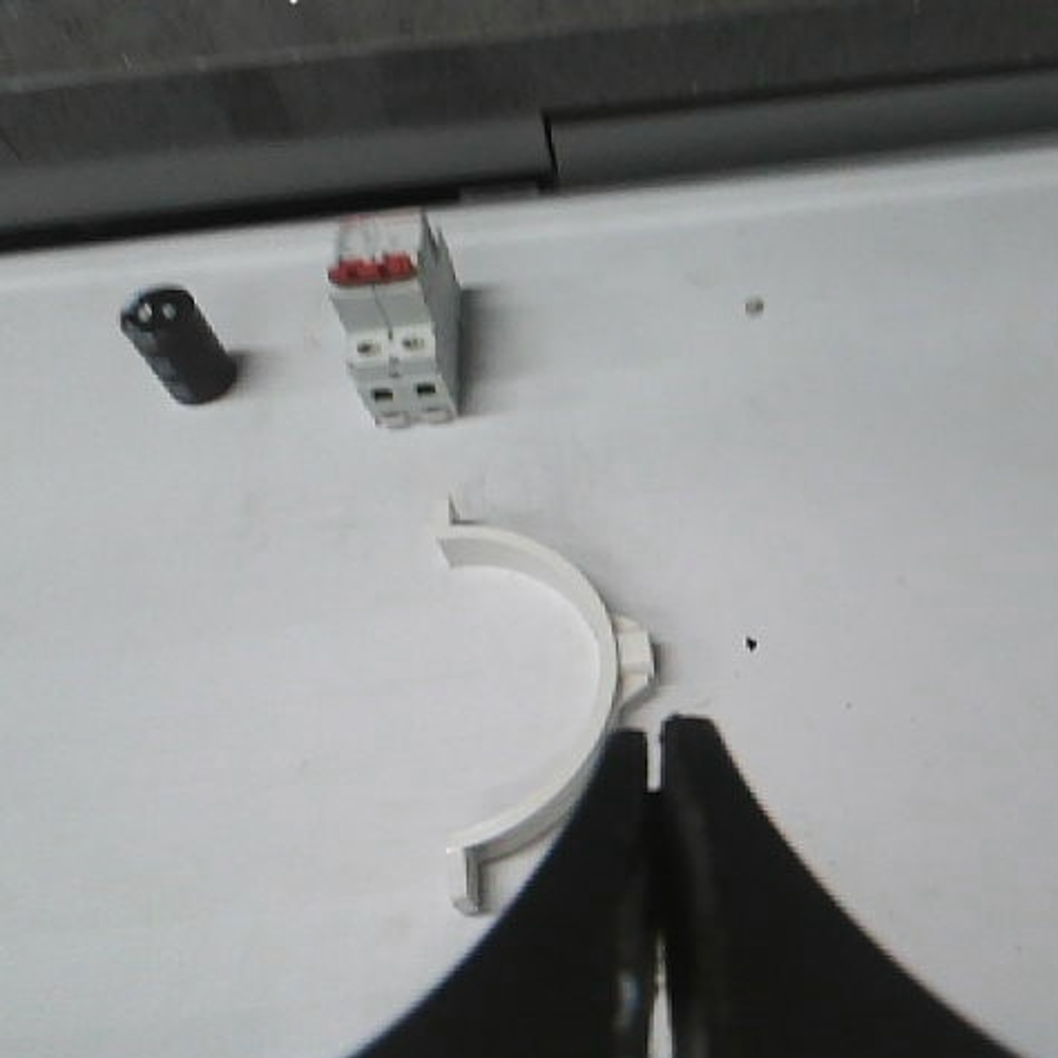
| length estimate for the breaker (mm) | 76 |
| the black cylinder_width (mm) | 28 |
